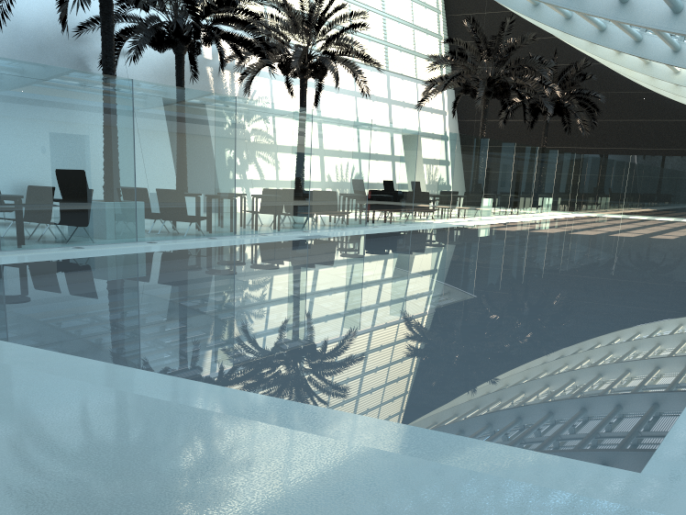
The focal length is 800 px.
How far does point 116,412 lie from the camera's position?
414 centimetres

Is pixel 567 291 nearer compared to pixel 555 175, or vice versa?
pixel 567 291

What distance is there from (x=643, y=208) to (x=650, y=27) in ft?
79.1

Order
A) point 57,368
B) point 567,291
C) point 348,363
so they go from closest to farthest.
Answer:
point 57,368 < point 348,363 < point 567,291

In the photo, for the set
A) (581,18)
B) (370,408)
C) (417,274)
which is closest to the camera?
(370,408)

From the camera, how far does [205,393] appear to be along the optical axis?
186 inches

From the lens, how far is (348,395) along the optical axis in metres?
4.90

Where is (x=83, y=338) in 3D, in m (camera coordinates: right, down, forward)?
(-2.04, 0.62, 6.22)

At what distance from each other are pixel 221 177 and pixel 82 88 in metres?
3.71

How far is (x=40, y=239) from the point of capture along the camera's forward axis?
492 inches

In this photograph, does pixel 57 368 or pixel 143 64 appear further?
pixel 143 64

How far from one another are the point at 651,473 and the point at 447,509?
1.24 m

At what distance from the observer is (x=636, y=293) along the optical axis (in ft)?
34.7

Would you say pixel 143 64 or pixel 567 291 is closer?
pixel 567 291

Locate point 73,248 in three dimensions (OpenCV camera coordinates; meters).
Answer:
(-4.26, -0.14, 12.82)

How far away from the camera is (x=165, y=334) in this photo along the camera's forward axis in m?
6.52

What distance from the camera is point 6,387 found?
4.52 meters

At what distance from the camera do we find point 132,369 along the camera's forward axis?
5274mm

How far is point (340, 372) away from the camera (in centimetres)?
549

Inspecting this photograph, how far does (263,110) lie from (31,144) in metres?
6.02

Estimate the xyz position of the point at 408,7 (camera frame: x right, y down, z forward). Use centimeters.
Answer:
(295, -1115, 4022)

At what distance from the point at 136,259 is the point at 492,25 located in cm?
3450

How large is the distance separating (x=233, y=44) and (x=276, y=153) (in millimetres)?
6206
